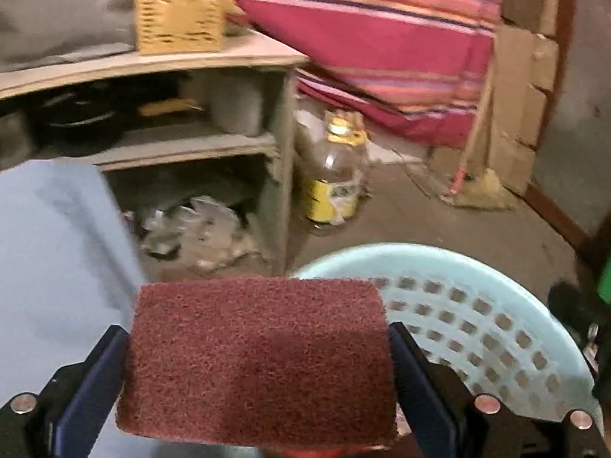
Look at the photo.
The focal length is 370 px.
Q1. For reaching the light blue trash basket located at (470, 317), does the bottle located at (335, 169) go up or down in the picture?
A1. down

Q2. Which is it for the light blue trash basket located at (470, 317) to reach the bottle located at (335, 169): farther from the camera, or closer to it?
A2. farther

Q3. With the gripper camera fixed, should the light blue trash basket located at (470, 317) be shifted right or left to centre it horizontally?
A3. left

